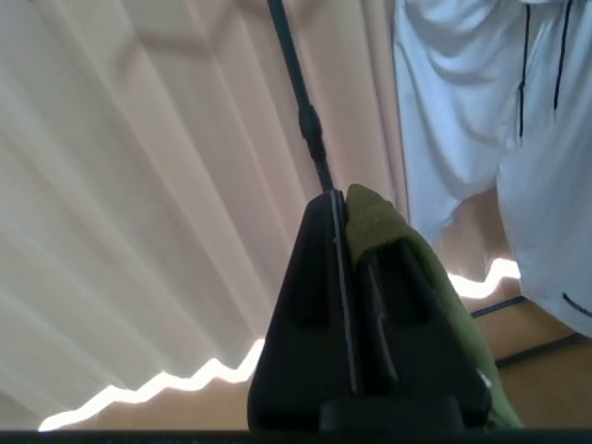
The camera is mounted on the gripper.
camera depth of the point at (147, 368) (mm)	1339
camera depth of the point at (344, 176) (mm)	1001
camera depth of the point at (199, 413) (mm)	1392
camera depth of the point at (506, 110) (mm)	697
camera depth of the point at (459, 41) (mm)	695
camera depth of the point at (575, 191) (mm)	690
